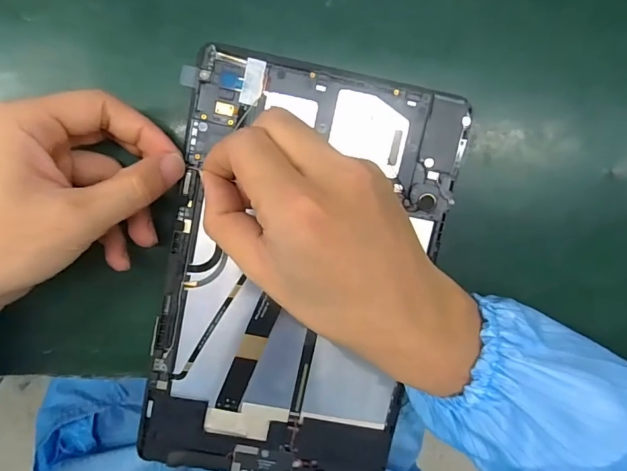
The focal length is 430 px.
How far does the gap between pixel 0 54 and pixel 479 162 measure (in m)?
0.293

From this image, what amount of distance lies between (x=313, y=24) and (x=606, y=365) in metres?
0.247

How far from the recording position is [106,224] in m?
0.197

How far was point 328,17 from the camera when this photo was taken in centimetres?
25.3

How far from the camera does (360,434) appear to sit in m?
0.265

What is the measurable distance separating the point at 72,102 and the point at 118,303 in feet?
0.431

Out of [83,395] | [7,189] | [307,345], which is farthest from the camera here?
[83,395]

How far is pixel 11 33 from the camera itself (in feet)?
0.789

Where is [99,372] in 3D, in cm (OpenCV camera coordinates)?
(-14.1, 9.0, 27.4)

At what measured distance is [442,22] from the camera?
0.259 meters

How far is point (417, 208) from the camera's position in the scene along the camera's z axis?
246 millimetres

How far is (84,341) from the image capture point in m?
0.273

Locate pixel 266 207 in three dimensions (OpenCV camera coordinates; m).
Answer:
(-0.018, -0.011, 0.167)

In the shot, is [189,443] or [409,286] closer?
[409,286]

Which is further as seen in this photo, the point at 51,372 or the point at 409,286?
the point at 51,372

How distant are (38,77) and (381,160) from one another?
20.5cm

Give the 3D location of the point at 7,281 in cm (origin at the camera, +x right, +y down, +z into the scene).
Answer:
(-13.7, 2.1, 18.6)

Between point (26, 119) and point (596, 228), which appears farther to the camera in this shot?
point (596, 228)

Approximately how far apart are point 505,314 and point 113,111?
0.226m

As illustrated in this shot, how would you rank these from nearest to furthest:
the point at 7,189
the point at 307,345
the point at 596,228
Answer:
the point at 7,189 → the point at 307,345 → the point at 596,228

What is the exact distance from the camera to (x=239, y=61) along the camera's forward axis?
227 mm

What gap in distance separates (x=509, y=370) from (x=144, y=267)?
21.7 centimetres

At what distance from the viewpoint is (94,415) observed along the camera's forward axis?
0.395 meters
